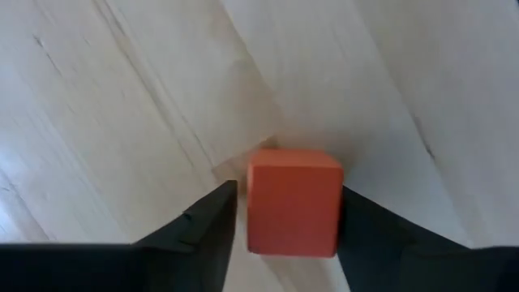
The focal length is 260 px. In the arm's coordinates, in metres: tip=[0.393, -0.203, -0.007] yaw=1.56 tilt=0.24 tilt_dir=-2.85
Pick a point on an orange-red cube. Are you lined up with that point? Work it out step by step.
Orange-red cube: at (293, 212)
Going straight down, the gripper lands at: (285, 194)
Error right in the picture ≈ 0.002 m
Error up in the picture ≈ 0.001 m
Picture right, in the arm's axes = (cos(yaw), sin(yaw)) = (cos(1.56), sin(1.56)) = (0.011, 1.000)
Picture up, in the arm's axes = (-sin(yaw), cos(yaw)) = (-1.000, 0.011)
Move = error right * picture right + error up * picture up = 0.002 * (0.011, 1.000) + 0.001 * (-1.000, 0.011) = (-0.001, 0.002) m
Target = tip + move = (0.393, -0.203) + (-0.001, 0.002) = (0.392, -0.201) m
Length of the move = sqrt((-0.001)^2 + 0.002^2) = 0.002 m
Lined up (within 0.02 m)? 0.002 < 0.02, so yes
